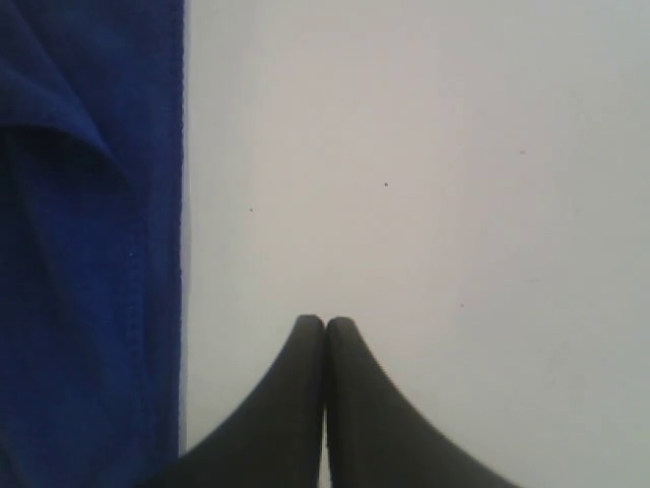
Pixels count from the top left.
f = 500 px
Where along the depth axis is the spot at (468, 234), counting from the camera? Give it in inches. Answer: 7.2in
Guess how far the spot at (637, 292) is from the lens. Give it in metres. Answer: 0.177m
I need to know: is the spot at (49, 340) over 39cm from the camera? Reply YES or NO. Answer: NO
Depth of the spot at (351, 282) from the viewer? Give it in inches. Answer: 7.5in
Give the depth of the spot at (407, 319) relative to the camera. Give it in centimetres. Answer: 18.8cm
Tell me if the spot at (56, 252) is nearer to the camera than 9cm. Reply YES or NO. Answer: NO
